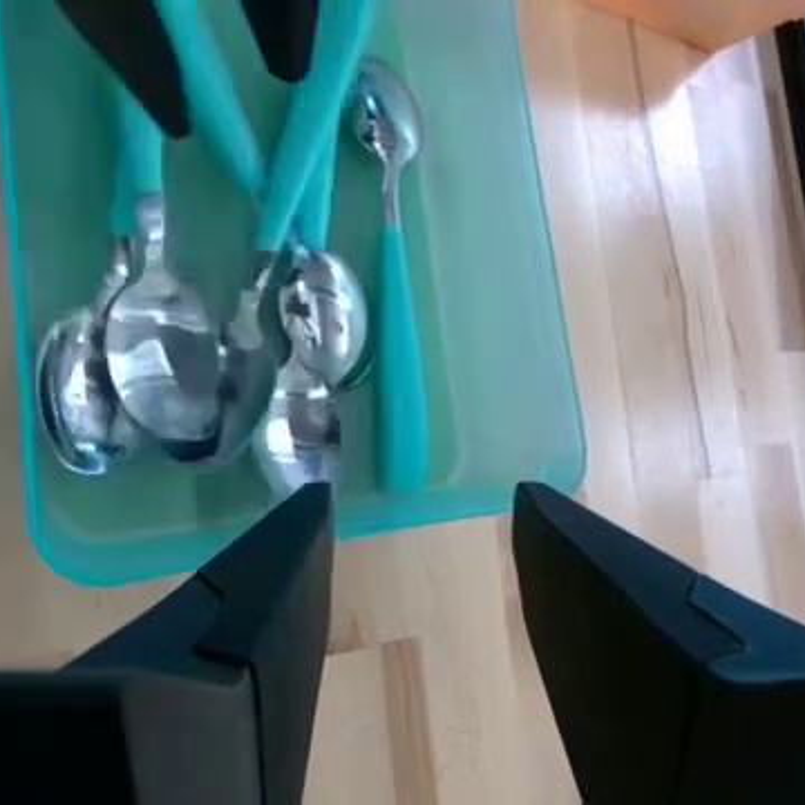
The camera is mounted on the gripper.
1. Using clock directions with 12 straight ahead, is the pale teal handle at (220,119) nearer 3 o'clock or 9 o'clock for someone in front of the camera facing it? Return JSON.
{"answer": "3 o'clock"}
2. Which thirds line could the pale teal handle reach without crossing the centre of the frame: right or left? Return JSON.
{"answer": "left"}
